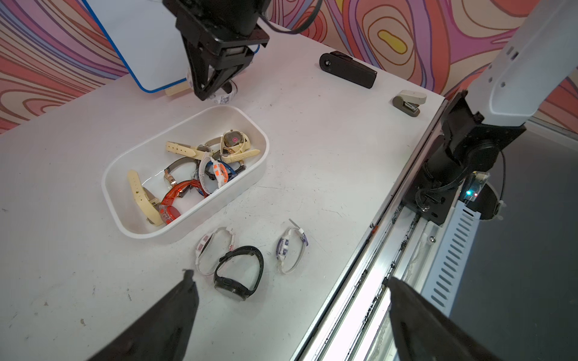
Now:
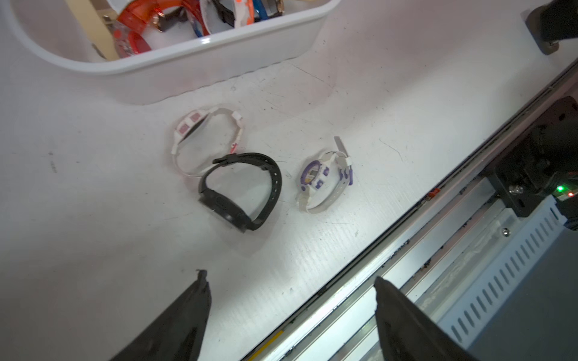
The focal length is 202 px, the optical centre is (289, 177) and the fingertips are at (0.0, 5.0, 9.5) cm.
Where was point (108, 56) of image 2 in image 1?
[156, 223]
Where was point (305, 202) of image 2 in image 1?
[281, 267]
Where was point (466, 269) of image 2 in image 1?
[414, 276]
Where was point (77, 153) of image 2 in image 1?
[142, 284]
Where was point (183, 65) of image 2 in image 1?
[195, 214]
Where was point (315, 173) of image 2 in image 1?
[281, 246]
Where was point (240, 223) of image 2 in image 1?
[240, 291]
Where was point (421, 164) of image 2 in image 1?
[355, 214]
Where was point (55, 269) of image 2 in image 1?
out of view
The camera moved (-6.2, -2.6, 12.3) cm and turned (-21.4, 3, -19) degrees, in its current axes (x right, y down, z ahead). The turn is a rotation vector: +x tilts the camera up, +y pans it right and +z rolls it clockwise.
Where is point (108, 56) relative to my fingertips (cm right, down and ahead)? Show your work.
Same point in image 1: (156, 223)
Lens distortion: small, but non-square pixels can throw off triangulation
Depth by eye ≈ 17.1 cm
Right of the camera ≈ -15.4 cm
Down from the camera ≈ -9.6 cm
Offset = (right, down, depth) − fingertips = (-15.4, -9.6, 17.1) − (0.0, 5.0, 9.5) = (-15.4, -14.6, 7.6) cm
Between the fingers? no
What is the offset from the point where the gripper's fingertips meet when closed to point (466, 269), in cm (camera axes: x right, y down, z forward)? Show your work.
Same point in image 1: (414, 276)
Lens distortion: small
Without the rotation = (414, 276) rotated by (21.4, -3, 19) degrees = (364, 221)
Shift in x = 364 − 466 = -102 px
Pixels from centre = 364 − 289 = 75 px
Depth = (focal length × move right − pixels from centre × move ahead) / shift = (202 × (-6.2) − 75 × 12.3) / (-102) = (-1252.4 − 922.5) / (-102) = -2174.9 / (-102) = 21.3 cm
Right of the camera ≈ 18.7 cm
Down from the camera ≈ 9.1 cm
Offset = (right, down, depth) − fingertips = (18.7, 9.1, 21.3) − (0.0, 5.0, 9.5) = (18.7, 4.1, 11.8) cm
Between the fingers? no
